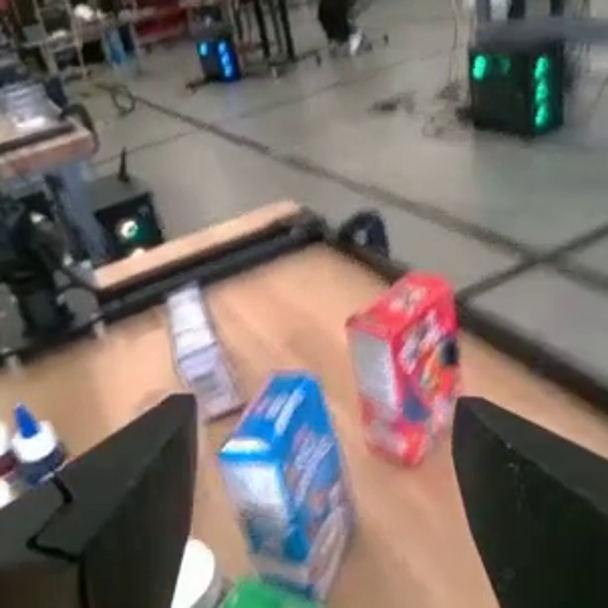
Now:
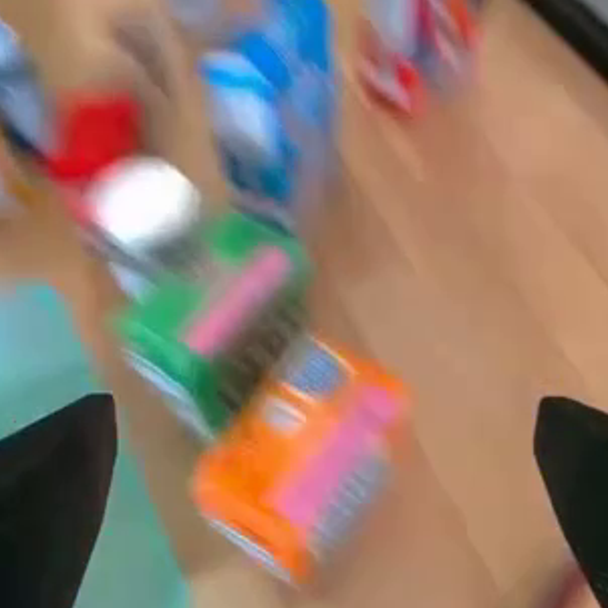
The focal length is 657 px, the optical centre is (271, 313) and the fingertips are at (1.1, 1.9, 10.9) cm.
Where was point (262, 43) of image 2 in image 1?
[269, 423]
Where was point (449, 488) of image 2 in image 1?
out of view
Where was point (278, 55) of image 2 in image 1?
[282, 431]
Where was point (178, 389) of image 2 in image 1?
out of view
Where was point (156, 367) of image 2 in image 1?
out of view
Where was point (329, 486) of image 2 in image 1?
out of view
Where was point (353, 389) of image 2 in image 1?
out of view
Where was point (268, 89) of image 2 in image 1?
[278, 462]
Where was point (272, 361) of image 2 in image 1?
out of view
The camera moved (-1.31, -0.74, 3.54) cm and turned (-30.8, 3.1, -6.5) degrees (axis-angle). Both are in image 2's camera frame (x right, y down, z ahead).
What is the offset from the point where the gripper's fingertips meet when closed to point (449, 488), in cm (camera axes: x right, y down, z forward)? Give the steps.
Same point in image 1: out of view, so can't triangulate
Estimated depth ~ 32.3 cm
Right of the camera = (x - centre x) * depth / focal length = (449 - 271) * 32.3 / 657 = 8.8 cm
Down from the camera = (y - centre y) * depth / focal length = (488 - 313) * 32.3 / 657 = 8.6 cm
From the fingertips = (right, down, depth) - fingertips = (8.8, 8.6, 32.3) - (1.1, 1.9, 10.9) = (7.7, 6.7, 21.4) cm
Would the fingertips close on that exact spot? no
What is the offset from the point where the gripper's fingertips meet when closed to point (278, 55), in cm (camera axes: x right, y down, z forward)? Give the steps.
Same point in image 1: (282, 431)
Lens distortion: small
Corrected for the turn = (282, 431) rotated by (30.8, -3.1, 6.5) degrees = (252, 65)
Disparity in x = 252 - 278 = -26 px
Pixels from centre = 252 - 271 = -19 px
Depth = (focal length * move right - pixels from centre * move ahead) / disparity = (657 * (-1.31) - (-19) * 3.54) / (-26) = (-860.67 - (-67.26)) / (-26) = -793.41 / (-26) = 30.5 cm
Right of the camera = (x - centre x) * depth / focal length = (278 - 271) * 30.5 / 657 = 0.3 cm
Down from the camera = (y - centre y) * depth / focal length = (55 - 313) * 30.5 / 657 = -12.0 cm
From the fingertips = (right, down, depth) - fingertips = (0.3, -12.0, 30.5) - (1.1, 1.9, 10.9) = (-0.8, -13.9, 19.6) cm
Would the fingertips close on that exact spot? no
